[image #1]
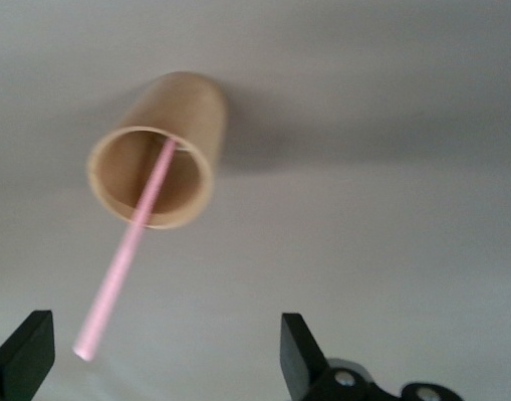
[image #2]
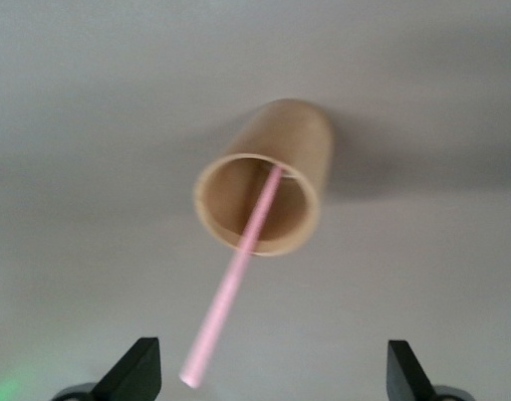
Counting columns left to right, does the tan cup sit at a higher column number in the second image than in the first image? Yes.
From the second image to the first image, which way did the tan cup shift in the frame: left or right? Left.
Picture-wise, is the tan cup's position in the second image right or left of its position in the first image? Right.
